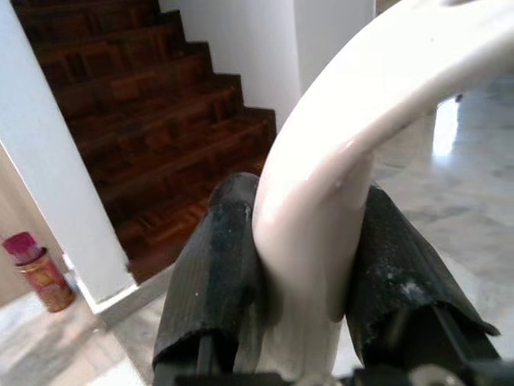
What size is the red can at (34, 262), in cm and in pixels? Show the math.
Real size ≈ 30.8 cm
Opposite edges: (17, 235), (63, 308)
Apparent size = sqrt((63 - 17)^2 + (308 - 235)^2) = 86 px
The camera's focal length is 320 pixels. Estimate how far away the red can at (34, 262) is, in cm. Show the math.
Depth = focal length * real size / apparent size = 320 * 30.8 / 86 = 114.6 cm
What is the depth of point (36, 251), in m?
1.079
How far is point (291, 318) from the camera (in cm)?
7.0
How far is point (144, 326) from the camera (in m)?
1.040
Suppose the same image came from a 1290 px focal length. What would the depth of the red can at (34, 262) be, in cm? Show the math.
Depth = focal length * real size / apparent size = 1290 * 30.8 / 86 = 462.0 cm
